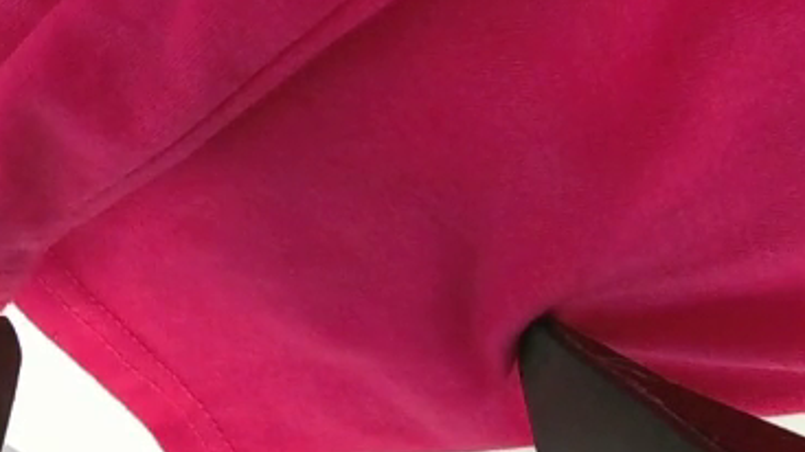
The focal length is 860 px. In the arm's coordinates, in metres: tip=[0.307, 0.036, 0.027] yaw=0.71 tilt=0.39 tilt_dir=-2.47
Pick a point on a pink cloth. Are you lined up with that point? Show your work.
Pink cloth: at (301, 49)
Where the gripper would land: (287, 296)
Gap right in the picture ≈ 0.000 m
Gap up in the picture ≈ 0.052 m
Picture right, in the arm's axes = (cos(yaw), sin(yaw)) = (cos(0.71), sin(0.71)) = (0.758, 0.652)
Picture up, in the arm's axes = (-sin(yaw), cos(yaw)) = (-0.652, 0.758)
Move = gap right × picture right + gap up × picture up = 0.000 × (0.758, 0.652) + 0.052 × (-0.652, 0.758) = (-0.034, 0.039) m
Target = tip + move = (0.307, 0.036) + (-0.034, 0.039) = (0.273, 0.075) m
Distance to move = √((-0.034)² + 0.039²) = 0.052 m
Lined up (within 0.02 m)? 0.052 ≥ 0.02, so no
